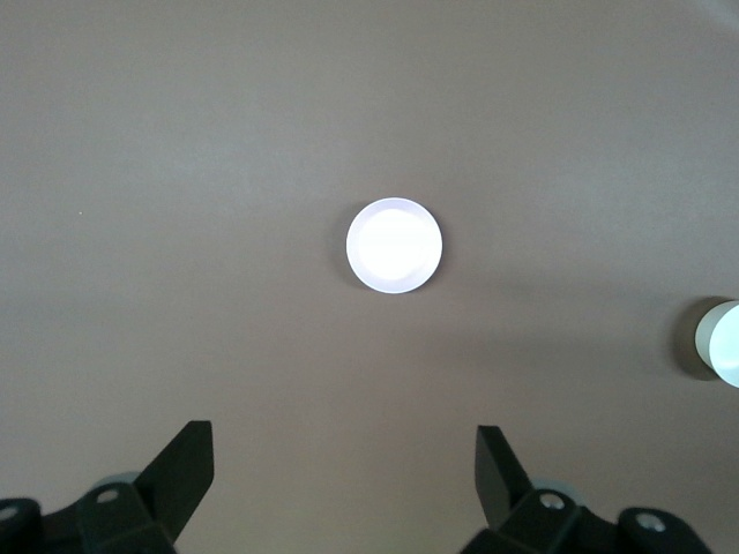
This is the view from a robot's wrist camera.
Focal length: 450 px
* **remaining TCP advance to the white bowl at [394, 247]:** 44 cm
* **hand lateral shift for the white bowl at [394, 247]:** right: 4 cm
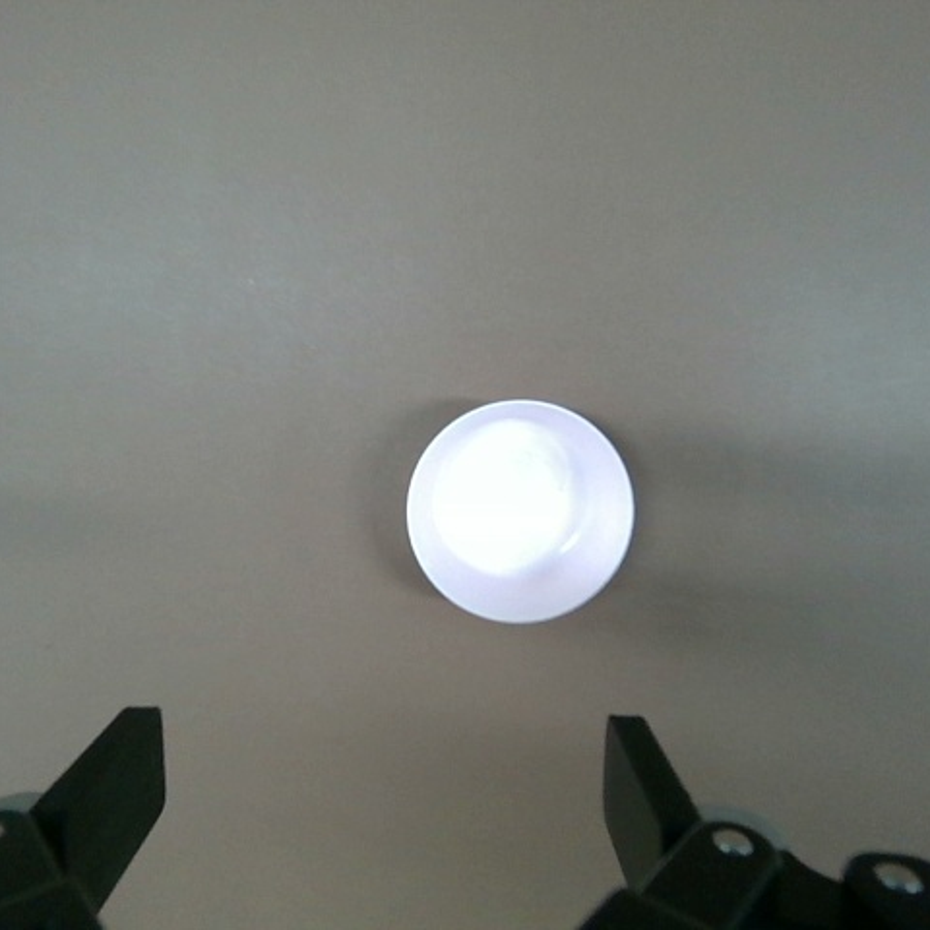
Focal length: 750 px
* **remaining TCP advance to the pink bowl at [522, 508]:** 27 cm
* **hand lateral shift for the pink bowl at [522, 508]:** right: 6 cm
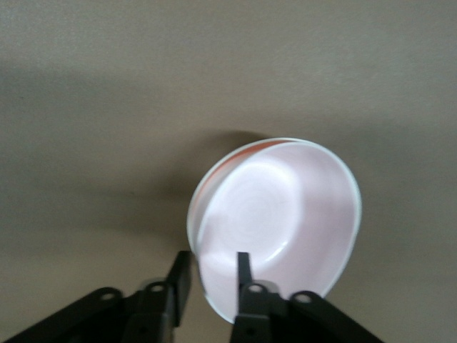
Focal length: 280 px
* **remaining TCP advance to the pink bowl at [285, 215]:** 4 cm
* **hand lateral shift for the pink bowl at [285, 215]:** right: 5 cm
